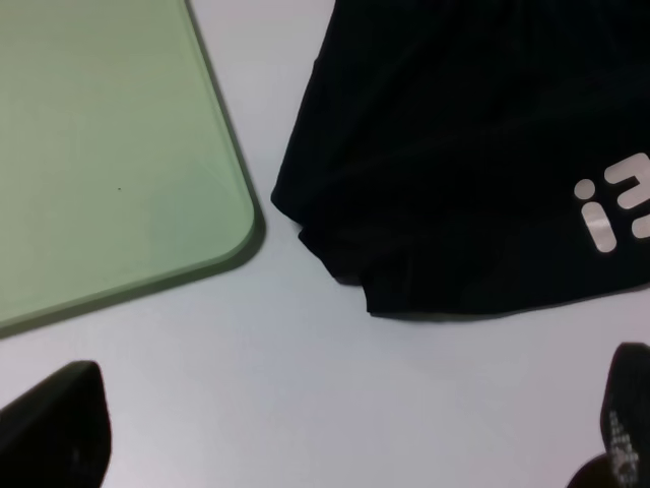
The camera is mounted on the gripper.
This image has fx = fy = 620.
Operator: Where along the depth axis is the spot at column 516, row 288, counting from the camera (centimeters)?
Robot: Roughly 38.7 centimeters
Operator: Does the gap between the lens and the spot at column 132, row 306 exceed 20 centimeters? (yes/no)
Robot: Yes
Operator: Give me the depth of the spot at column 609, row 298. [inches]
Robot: Roughly 15.2 inches
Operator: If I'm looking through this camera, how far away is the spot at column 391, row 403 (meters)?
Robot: Roughly 0.357 meters
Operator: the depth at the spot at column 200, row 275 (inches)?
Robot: Roughly 15.8 inches
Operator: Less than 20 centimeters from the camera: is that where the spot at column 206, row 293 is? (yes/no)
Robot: No
